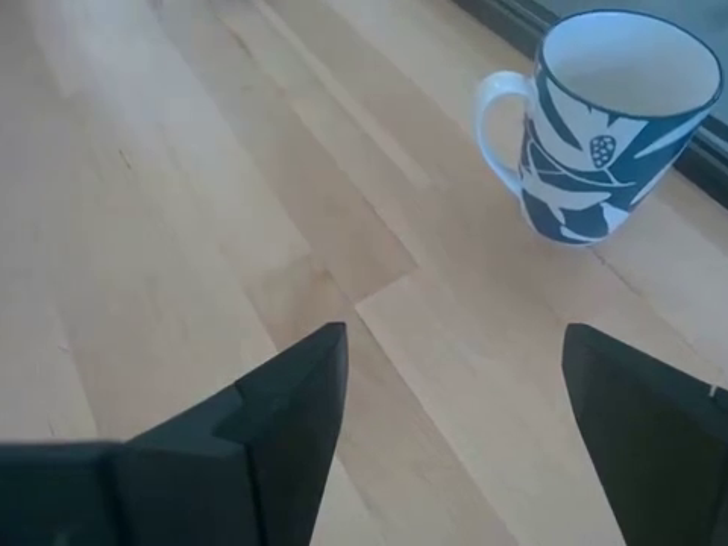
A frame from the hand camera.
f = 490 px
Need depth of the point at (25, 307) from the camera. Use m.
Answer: 0.296 metres
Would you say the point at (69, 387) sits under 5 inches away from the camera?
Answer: no
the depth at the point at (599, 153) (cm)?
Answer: 22.4 centimetres
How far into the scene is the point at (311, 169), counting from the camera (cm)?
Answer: 34.6 centimetres
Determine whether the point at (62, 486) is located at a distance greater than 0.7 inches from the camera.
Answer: yes
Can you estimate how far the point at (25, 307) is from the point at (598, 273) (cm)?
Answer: 33.3 centimetres
